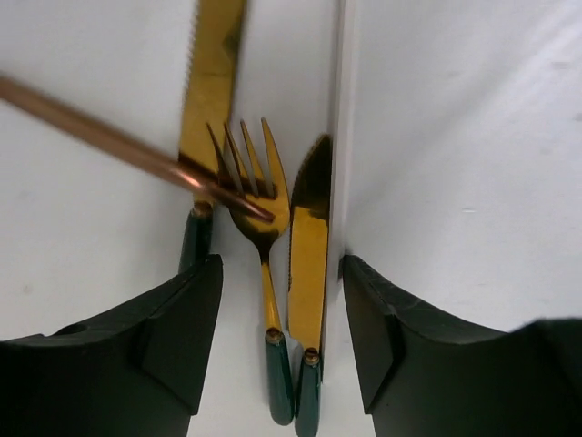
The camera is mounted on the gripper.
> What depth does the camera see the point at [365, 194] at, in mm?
Around 130 millimetres.
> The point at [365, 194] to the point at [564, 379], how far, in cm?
The distance is about 10.2 centimetres.
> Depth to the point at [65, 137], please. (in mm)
Maybe 127 millimetres.
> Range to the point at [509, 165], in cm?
I'd estimate 11.9 centimetres.
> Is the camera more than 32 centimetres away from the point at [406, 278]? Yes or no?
no
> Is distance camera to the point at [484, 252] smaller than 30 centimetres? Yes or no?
yes
